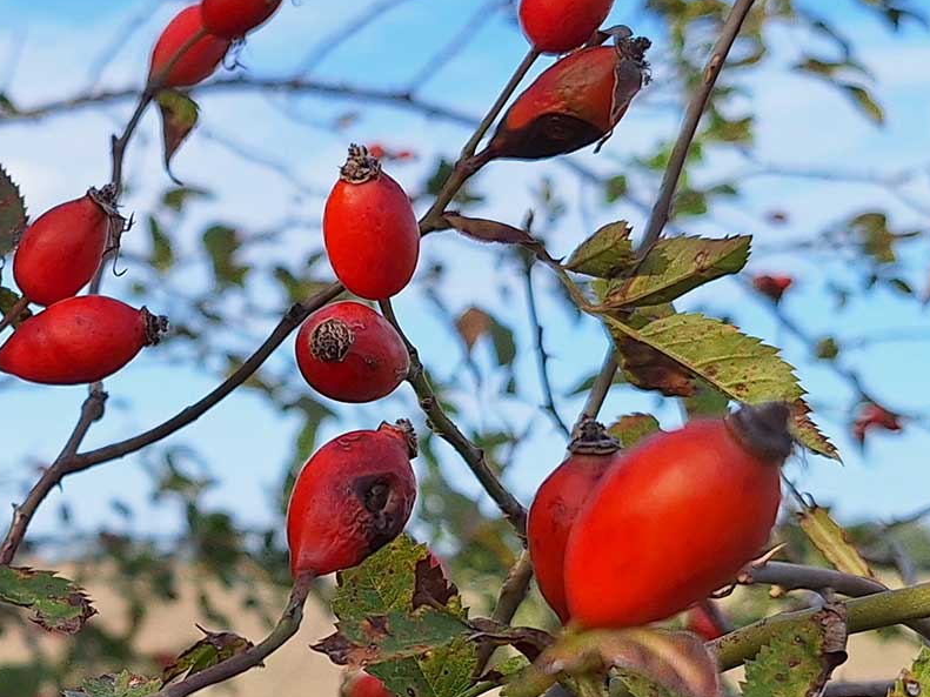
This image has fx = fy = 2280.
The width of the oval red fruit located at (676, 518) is 0.5 inches.
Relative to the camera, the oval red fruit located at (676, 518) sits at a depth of 6.6 inches.
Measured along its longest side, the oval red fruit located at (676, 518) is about 0.9 inches.
